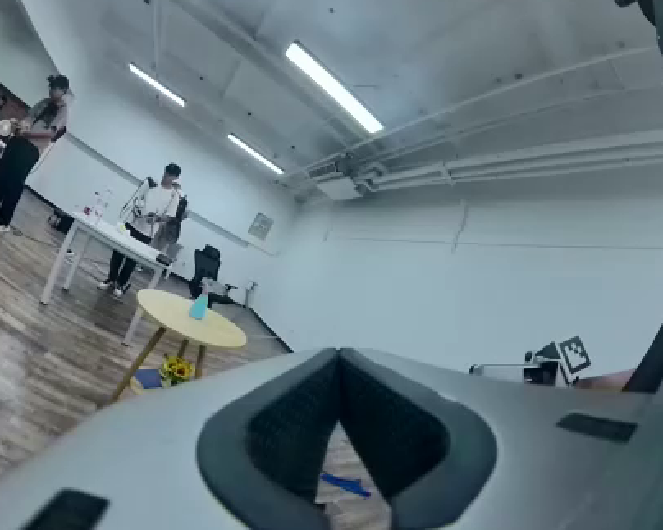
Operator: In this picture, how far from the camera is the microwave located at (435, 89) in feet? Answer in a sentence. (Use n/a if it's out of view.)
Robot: n/a
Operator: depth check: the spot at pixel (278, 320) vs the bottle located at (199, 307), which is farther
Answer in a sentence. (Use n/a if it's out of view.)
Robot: I'd go with the spot at pixel (278, 320).
